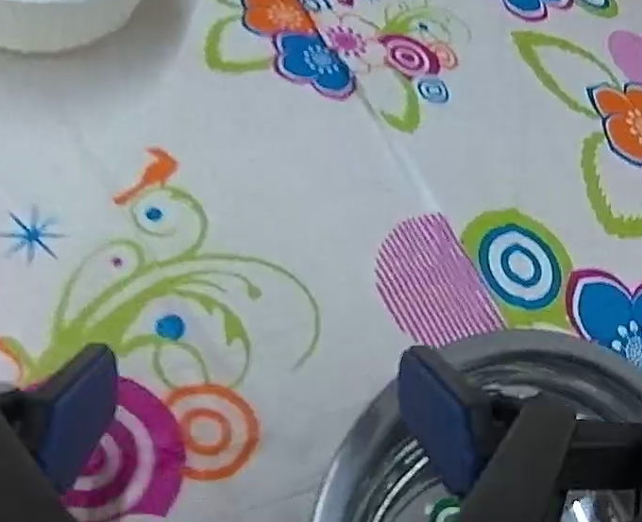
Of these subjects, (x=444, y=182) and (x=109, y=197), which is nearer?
(x=109, y=197)

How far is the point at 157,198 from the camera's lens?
0.24 metres

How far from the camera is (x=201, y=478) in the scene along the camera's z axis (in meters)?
0.20

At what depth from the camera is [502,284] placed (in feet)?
0.88

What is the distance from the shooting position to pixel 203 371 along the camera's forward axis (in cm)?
21.1

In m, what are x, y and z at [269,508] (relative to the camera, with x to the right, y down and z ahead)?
(-0.014, 0.072, 0.196)

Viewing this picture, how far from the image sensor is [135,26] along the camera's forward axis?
27.2cm

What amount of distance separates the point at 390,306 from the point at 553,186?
0.11 metres

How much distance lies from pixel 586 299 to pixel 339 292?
111 mm

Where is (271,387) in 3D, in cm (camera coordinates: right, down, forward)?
(-1.5, 3.9, 21.6)

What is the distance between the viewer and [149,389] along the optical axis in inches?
7.97

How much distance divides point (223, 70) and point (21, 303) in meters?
0.13

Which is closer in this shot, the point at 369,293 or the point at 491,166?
the point at 369,293

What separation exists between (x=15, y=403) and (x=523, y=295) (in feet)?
0.68

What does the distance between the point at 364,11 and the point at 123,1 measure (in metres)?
0.14

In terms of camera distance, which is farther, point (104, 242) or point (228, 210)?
point (228, 210)

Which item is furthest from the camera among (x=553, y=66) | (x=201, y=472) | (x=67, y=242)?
(x=553, y=66)

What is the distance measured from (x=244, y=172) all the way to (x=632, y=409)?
15.7cm

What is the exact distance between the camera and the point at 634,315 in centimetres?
28.3

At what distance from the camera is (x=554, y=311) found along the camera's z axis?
0.882ft

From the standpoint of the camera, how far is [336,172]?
26.7 centimetres

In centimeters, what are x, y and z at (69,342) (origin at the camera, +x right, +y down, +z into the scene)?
(-7.5, 2.5, 20.1)

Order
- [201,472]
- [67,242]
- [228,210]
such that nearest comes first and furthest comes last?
[201,472] → [67,242] → [228,210]
